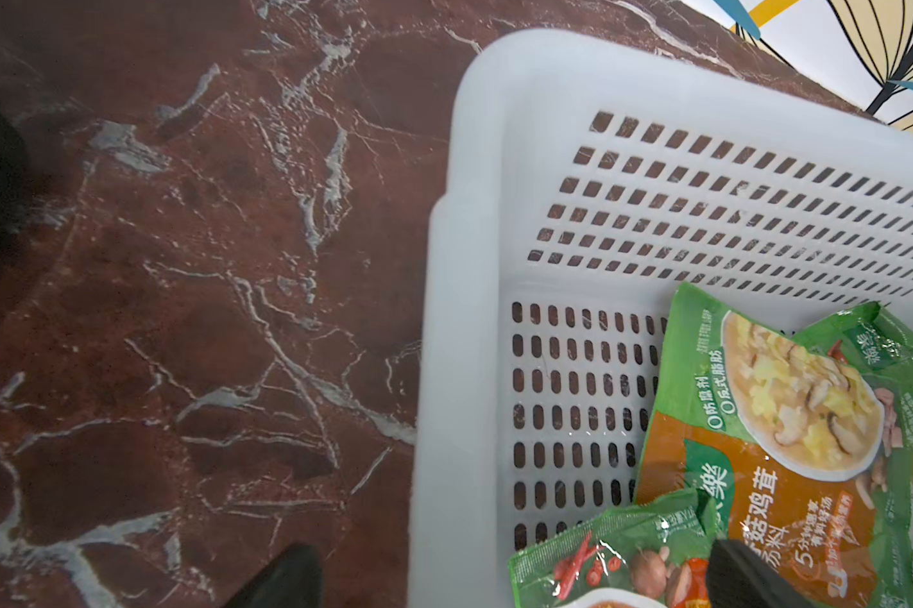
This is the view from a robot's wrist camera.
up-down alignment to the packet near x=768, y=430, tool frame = 5.7 centimeters down
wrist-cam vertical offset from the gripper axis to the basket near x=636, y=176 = 5.6 centimeters up
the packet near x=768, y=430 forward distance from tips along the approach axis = 10.5 centimeters
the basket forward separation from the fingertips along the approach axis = 11.5 centimeters
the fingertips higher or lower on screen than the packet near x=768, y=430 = lower
